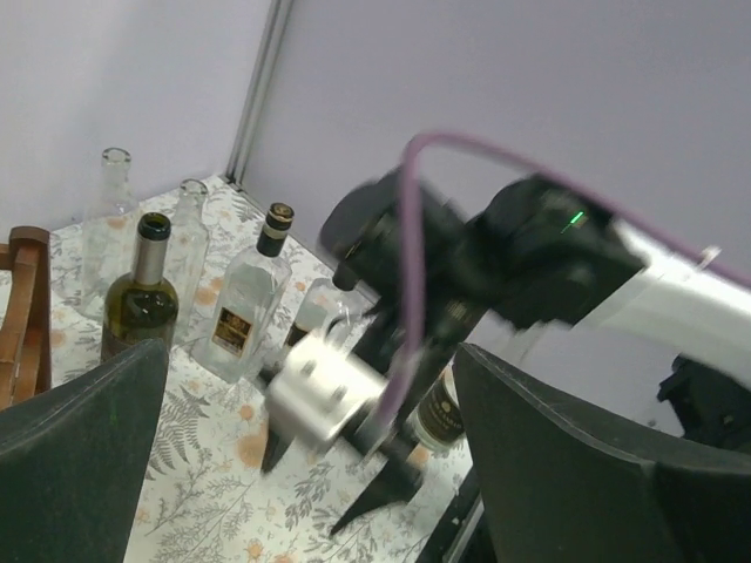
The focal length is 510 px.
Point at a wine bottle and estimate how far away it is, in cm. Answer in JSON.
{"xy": [256, 276], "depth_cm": 57.5}
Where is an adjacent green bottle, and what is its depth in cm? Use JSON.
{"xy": [142, 298], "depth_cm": 49.1}
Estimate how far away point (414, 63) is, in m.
0.77
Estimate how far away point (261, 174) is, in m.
1.04
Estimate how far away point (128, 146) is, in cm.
80.4
